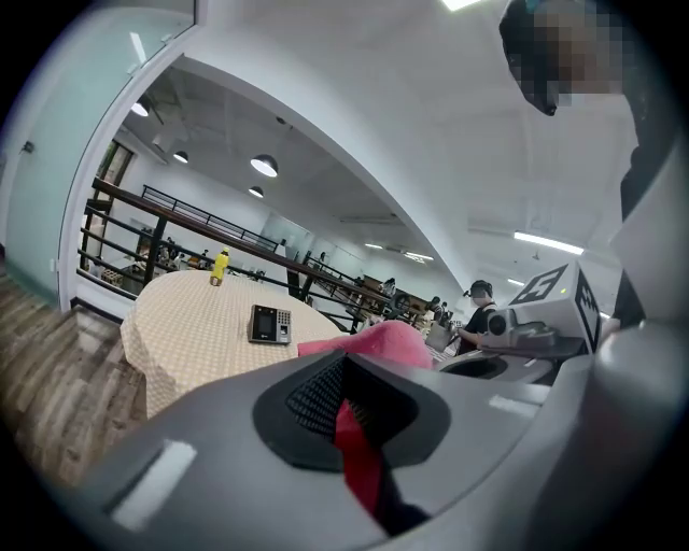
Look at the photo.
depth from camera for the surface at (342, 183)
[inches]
190.4in
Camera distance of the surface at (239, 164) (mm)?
4701mm
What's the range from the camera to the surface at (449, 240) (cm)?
331.0cm
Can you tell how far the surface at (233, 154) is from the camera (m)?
4.404m
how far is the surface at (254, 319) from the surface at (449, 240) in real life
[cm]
402.4cm
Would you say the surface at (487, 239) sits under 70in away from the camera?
no
